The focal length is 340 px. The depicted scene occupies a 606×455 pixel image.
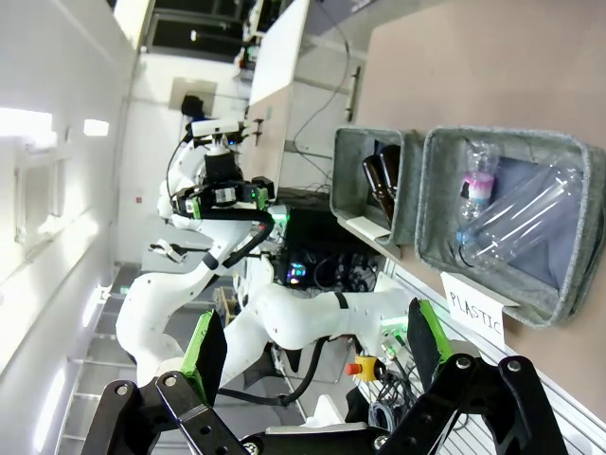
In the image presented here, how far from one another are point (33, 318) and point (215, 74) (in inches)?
169.17

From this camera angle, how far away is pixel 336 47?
1769 millimetres

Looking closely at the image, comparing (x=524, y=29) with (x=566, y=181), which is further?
(x=524, y=29)

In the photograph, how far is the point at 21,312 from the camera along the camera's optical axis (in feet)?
6.843

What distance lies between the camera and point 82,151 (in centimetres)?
341.7

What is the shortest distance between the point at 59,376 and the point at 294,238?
2.895m

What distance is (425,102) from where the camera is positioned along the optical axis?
0.674m

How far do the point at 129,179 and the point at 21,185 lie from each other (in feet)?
10.179

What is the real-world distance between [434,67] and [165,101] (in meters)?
5.188

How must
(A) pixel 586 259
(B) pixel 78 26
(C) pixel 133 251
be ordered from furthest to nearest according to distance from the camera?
(C) pixel 133 251 > (B) pixel 78 26 > (A) pixel 586 259

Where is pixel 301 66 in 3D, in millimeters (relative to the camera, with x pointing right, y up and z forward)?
(-11, 911, 1741)

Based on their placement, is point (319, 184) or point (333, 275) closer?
point (319, 184)

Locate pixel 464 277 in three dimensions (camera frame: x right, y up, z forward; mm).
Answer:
(240, -65, 476)

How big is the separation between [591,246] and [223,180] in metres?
0.552

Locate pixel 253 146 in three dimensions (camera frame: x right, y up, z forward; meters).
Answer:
(-0.358, 0.621, 2.395)

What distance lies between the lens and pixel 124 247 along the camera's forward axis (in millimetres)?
5370

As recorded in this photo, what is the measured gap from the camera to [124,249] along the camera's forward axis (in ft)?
17.643

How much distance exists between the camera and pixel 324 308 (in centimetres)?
85.8

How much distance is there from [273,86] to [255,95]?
0.517 metres

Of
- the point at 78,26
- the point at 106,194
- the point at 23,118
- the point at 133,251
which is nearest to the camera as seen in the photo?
the point at 23,118

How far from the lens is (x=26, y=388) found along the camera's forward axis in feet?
6.659

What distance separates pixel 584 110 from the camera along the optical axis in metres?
0.335
